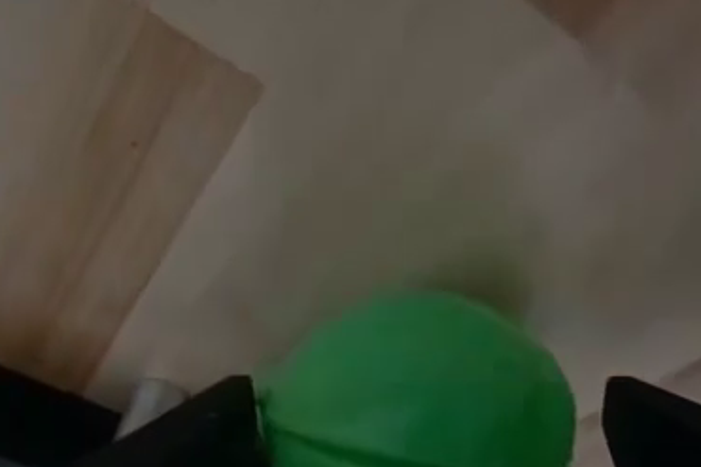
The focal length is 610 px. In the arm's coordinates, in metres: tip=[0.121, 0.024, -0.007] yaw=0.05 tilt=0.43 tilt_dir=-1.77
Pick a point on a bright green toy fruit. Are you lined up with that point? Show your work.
Bright green toy fruit: pixel (418, 452)
Spot straight below the gripper: (432, 411)
Error right in the picture ~ -0.002 m
Error up in the picture ~ 0.021 m (as if seen from straight overhead; perspective puts the point's pixel below the landing spot)
Picture right, in the arm's axes = (cos(yaw), sin(yaw)) = (cos(0.05), sin(0.05)) = (0.999, 0.050)
Picture up, in the arm's axes = (-sin(yaw), cos(yaw)) = (-0.050, 0.999)
Move = error right * picture right + error up * picture up = -0.002 * (0.999, 0.050) + 0.021 * (-0.050, 0.999) = (-0.003, 0.021) m
Goal = tip + move = (0.121, 0.024) + (-0.003, 0.021) = (0.118, 0.045) m
Length of the move = sqrt((-0.003)**2 + 0.021**2) = 0.021 m
Lined up (within 0.02 m)? 0.021 >= 0.02, so no
